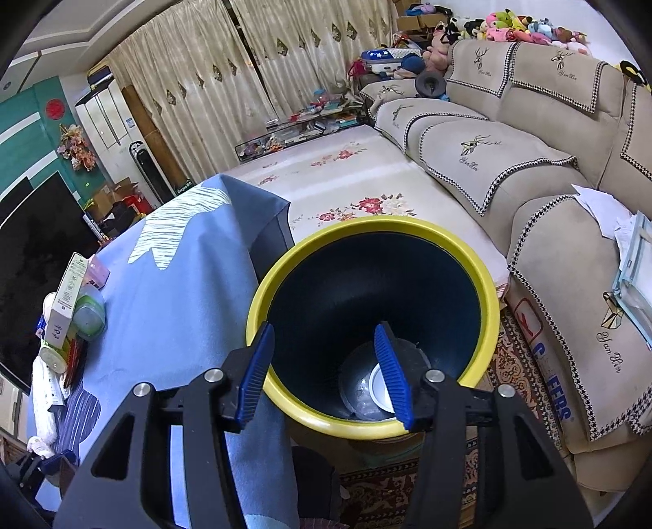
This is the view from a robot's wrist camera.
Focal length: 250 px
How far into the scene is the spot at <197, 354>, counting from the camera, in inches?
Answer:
Its depth is about 6.6 inches.
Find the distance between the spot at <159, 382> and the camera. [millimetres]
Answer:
The camera is 156 millimetres from the spot at <159, 382>.
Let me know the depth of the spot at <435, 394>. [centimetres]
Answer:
That's 6.5 centimetres.
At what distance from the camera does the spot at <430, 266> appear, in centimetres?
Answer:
Maybe 26.0 centimetres.
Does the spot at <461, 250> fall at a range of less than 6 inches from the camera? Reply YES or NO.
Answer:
NO.
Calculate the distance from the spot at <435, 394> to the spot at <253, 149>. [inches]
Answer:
My estimate is 102.2 inches.
